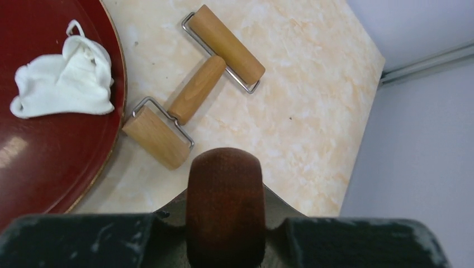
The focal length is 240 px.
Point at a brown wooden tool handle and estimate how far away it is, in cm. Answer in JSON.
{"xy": [194, 92], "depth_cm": 24.9}
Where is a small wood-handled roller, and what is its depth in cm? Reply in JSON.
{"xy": [145, 128], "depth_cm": 21.0}
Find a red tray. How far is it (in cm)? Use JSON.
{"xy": [56, 146], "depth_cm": 19.9}
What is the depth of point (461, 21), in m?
0.445
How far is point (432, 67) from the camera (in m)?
0.505
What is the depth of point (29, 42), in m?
0.198
